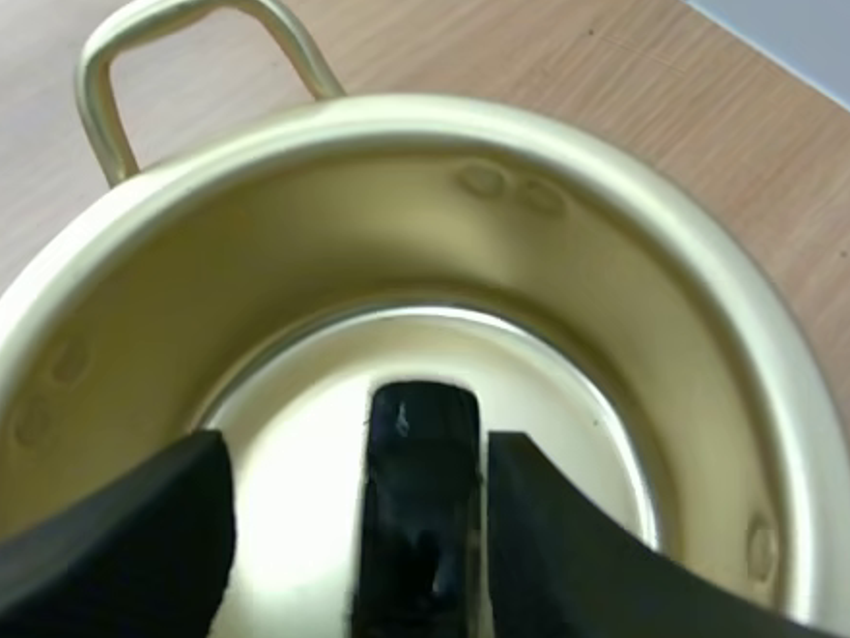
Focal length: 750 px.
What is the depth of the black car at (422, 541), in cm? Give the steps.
Real size ≈ 1.8 cm
Edge pixels: (360, 537), (480, 545)
Size in pixels = √((480 − 360)² + (545 − 537)²) = 120 px
Distance = focal length × real size / size in pixels = 750 × 1.8 / 120 = 11.2 cm
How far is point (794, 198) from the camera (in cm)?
22.3
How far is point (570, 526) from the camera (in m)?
0.081
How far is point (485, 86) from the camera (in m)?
0.253
